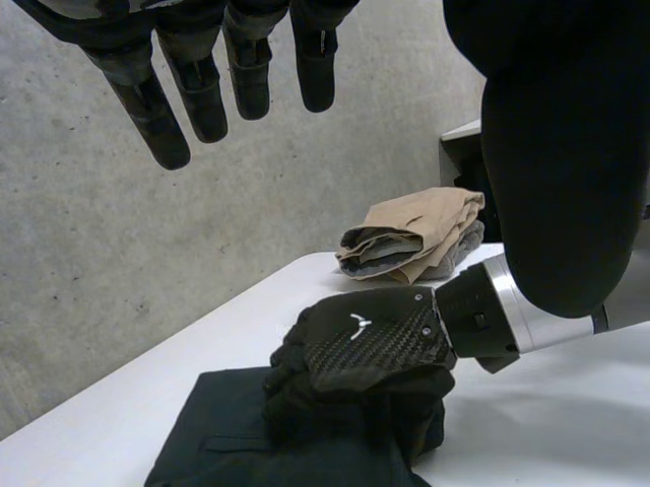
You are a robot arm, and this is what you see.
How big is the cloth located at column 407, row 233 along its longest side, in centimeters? About 24.0cm.
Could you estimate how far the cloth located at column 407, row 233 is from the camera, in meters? About 0.581m.
